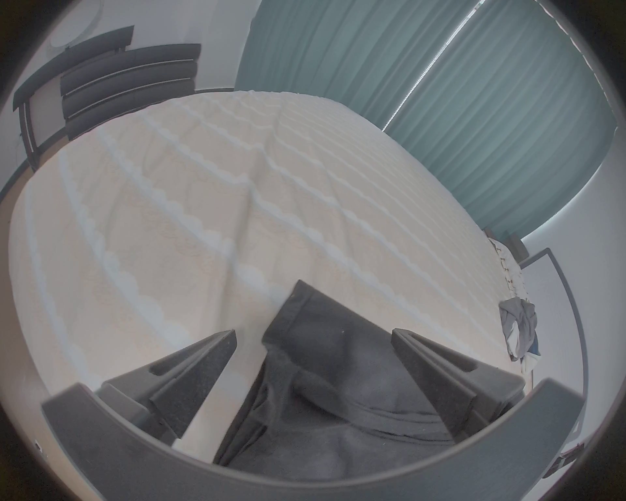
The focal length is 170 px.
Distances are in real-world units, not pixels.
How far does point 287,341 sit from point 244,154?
240mm

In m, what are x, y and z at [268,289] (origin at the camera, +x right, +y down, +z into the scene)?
(-0.037, 0.033, 0.138)

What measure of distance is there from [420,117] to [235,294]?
1598 millimetres

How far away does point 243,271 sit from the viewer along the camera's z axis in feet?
0.448

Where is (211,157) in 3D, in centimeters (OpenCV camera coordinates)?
(-13.5, -12.4, 18.7)

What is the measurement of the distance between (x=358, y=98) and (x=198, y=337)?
167.2cm

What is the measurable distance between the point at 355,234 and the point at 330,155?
202 millimetres

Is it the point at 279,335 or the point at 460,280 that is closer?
the point at 279,335

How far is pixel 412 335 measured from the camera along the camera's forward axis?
77 millimetres

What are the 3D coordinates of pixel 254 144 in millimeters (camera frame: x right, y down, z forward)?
(-91, -168, 233)

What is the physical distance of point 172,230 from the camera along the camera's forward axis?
4.90 inches

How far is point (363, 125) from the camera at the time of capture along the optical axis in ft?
2.261

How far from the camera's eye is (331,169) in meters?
0.287

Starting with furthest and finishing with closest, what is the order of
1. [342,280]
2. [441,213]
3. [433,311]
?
1. [441,213]
2. [433,311]
3. [342,280]

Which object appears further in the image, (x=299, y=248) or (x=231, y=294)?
(x=299, y=248)

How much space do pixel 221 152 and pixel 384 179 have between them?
35.7 centimetres

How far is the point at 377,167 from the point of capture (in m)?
0.407

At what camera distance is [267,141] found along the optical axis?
0.249 metres

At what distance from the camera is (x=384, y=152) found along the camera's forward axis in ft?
1.811

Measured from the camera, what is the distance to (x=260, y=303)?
13.0 cm

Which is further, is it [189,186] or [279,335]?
[189,186]

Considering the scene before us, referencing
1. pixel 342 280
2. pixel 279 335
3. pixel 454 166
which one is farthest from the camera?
pixel 454 166

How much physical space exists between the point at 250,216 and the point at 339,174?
0.644 feet
